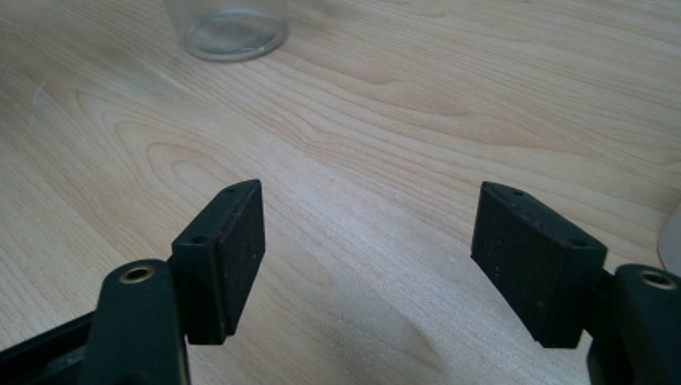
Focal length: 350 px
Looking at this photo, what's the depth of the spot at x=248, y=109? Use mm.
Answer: 202 millimetres.
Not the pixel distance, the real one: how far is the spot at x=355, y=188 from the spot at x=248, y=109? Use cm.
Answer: 8.4 centimetres.
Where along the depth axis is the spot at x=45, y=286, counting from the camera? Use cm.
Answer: 13.7 centimetres.
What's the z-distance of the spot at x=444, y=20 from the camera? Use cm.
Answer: 26.5 centimetres.
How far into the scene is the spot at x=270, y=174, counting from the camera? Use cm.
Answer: 17.2 centimetres.
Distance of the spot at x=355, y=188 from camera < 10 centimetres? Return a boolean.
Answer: False
